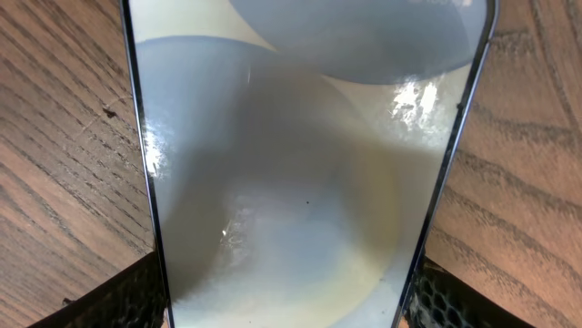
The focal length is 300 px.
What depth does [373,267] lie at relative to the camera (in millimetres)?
85

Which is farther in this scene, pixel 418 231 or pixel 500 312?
pixel 418 231

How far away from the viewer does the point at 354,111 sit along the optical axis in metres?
0.068

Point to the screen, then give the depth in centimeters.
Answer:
(300, 181), 7.5 centimeters

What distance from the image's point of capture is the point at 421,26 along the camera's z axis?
0.060m

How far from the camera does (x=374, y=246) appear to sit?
82 millimetres

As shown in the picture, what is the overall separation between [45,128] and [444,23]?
10.2cm

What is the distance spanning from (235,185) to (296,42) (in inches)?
1.47

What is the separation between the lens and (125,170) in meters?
0.084

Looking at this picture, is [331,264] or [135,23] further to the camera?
[331,264]

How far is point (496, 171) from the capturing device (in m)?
0.083

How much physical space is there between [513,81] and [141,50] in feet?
0.295

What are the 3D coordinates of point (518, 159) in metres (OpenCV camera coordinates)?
(0.064, -0.001, 0.082)

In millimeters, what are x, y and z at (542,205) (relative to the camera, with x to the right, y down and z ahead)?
(75, 12, 88)

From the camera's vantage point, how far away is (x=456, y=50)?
64mm

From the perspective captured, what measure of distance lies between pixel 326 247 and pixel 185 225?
0.129ft

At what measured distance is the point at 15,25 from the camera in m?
0.069
